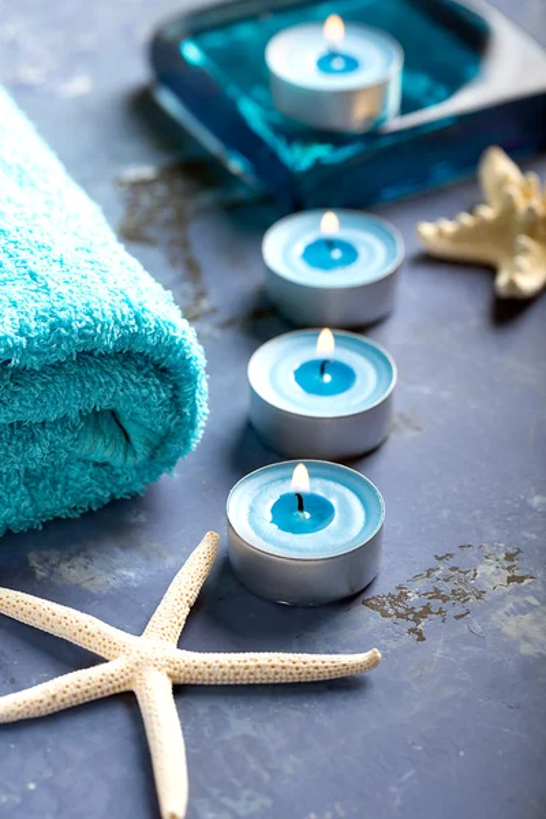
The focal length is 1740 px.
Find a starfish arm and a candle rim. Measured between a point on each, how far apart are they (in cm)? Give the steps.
Starfish arm: at (268, 668), depth ≈ 39.2 cm
Candle rim: at (300, 556), depth ≈ 40.8 cm
Offset in the image plane ≈ 2.5 cm
Depth offset = 40.8 - 39.2 = 1.6 cm
Distance = sqrt(offset in the image plane^2 + depth offset^2) = sqrt(2.5^2 + 1.6^2) = 3.0 cm
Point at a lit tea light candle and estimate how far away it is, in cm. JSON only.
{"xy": [305, 531], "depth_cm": 41.7}
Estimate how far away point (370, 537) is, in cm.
41.1
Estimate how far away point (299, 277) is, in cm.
50.0
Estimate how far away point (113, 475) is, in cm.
44.1
